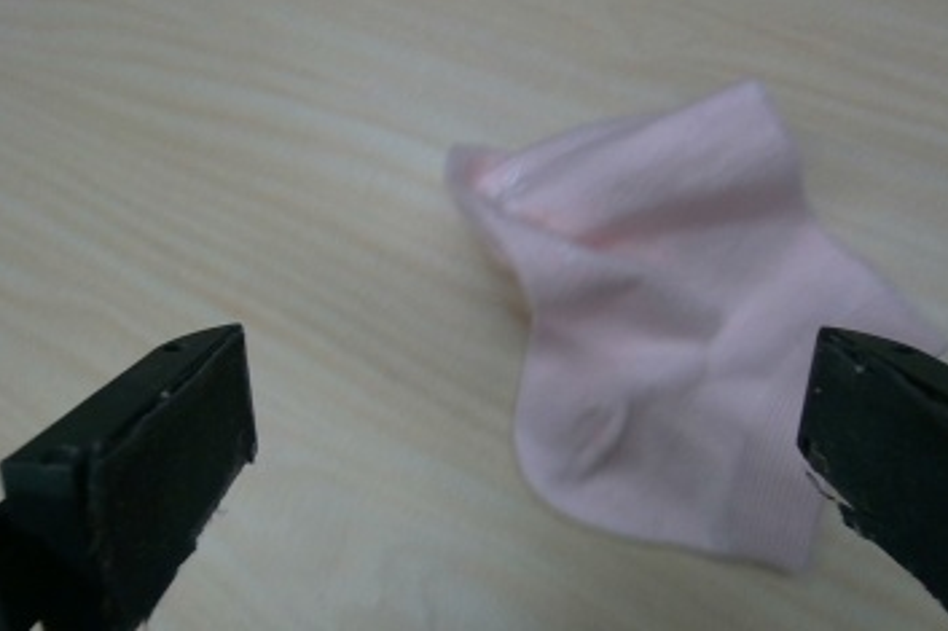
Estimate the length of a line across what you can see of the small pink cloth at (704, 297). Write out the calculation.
Physical span ~ 12.0 cm
Edge pixels: (659, 119), (772, 564)
Span in pixels = sqrt((772 - 659)**2 + (564 - 119)**2) = 459 px
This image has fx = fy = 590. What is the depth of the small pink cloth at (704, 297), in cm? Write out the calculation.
Depth = focal length * physical span / span in pixels = 590 * 12.0 / 459 = 15.4 cm
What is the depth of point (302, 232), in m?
0.19
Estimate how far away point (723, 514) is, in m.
0.14
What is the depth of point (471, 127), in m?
0.18
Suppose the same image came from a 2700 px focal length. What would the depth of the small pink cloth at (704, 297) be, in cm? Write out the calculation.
Depth = focal length * physical span / span in pixels = 2700 * 12.0 / 459 = 70.6 cm
